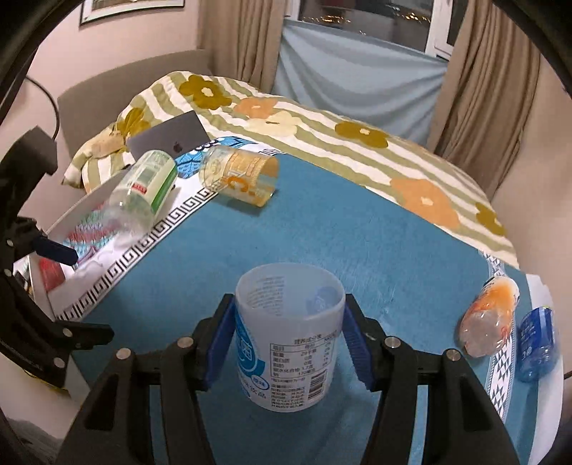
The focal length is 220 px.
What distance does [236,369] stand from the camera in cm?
14.2

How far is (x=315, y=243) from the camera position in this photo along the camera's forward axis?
0.746ft

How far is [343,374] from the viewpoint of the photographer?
0.475 ft

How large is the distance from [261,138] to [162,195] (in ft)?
2.19

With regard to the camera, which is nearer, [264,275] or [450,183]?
[264,275]

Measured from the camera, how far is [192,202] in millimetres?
253

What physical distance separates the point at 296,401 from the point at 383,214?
0.810 feet

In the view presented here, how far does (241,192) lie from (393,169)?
27.83 inches

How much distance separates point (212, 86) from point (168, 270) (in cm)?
125.9

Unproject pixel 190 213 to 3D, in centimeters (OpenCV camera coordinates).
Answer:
(-11.5, -3.6, 24.0)

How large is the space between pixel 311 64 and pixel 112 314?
1591mm

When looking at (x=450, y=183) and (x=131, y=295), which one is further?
(x=450, y=183)

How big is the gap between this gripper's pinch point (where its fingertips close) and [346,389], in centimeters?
8.7

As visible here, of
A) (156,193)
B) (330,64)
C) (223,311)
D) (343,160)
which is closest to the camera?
(223,311)

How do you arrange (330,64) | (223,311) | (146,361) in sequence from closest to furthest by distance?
1. (146,361)
2. (223,311)
3. (330,64)

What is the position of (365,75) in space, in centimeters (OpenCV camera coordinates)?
(49.2, -105.6, 100.8)

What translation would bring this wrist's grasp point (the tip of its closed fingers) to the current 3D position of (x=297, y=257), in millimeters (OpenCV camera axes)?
(9, -24, 85)

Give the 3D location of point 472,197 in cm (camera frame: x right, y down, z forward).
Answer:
(83.3, -20.8, 70.9)

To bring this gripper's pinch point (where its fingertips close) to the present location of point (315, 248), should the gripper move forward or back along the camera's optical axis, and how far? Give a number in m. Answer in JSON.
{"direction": "forward", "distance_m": 0.094}

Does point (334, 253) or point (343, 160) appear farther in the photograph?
point (343, 160)

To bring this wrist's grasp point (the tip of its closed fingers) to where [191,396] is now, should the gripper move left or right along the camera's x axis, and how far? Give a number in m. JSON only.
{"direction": "left", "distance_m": 0.030}

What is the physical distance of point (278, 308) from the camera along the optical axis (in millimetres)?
121

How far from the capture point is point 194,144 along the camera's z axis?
0.62m

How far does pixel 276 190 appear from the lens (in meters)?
0.28

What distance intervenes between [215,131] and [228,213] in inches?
30.15

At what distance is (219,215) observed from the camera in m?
0.24

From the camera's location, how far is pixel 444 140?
0.98m
